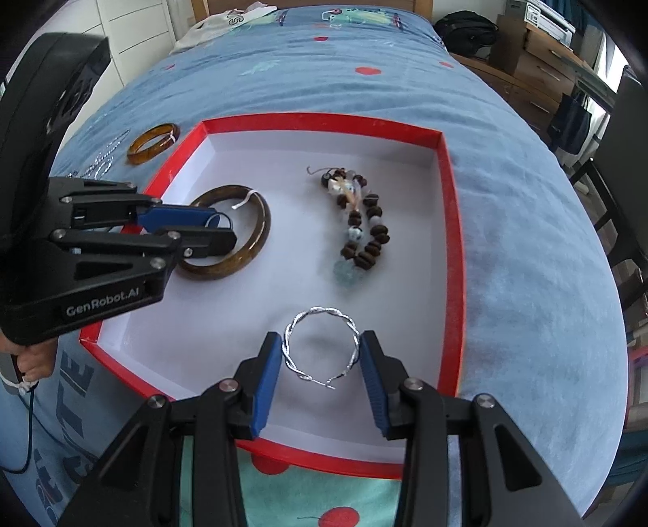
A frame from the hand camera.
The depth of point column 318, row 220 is 15.9 centimetres.
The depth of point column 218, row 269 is 14.0 centimetres.
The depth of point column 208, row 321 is 13.4 centimetres.
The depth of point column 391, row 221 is 15.3 centimetres.
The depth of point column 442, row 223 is 13.1 centimetres.
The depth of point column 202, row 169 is 19.3 centimetres.
